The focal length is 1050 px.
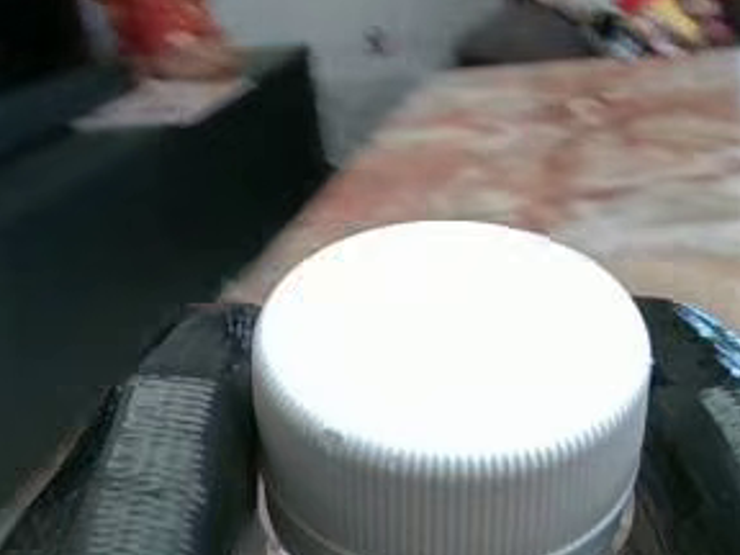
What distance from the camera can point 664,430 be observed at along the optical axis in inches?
2.95

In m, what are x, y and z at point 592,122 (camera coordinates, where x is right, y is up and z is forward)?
(0.156, 0.110, 0.734)

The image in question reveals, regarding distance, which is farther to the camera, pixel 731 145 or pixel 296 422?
pixel 731 145

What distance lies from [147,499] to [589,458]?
29 millimetres

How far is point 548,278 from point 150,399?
0.109 ft

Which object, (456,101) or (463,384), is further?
(456,101)

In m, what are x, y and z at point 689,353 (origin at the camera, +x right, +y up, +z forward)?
(0.024, -0.006, 0.080)

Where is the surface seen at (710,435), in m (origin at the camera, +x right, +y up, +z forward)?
(0.023, -0.011, 0.071)

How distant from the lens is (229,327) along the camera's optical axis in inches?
3.39

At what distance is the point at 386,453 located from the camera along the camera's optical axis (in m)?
0.068

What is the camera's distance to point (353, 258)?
0.089m

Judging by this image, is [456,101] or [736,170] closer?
[736,170]

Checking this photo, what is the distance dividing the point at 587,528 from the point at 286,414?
0.022 m

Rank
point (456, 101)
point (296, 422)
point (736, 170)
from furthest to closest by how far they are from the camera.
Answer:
1. point (456, 101)
2. point (736, 170)
3. point (296, 422)

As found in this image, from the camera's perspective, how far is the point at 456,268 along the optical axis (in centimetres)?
8.6

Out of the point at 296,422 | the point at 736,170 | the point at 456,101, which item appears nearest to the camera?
the point at 296,422

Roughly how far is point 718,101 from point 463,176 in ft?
0.720

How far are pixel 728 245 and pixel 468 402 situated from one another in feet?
1.481

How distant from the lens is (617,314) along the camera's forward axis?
81mm

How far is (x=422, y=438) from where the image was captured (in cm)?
6.9

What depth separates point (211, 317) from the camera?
89 millimetres

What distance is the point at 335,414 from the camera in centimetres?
7.1
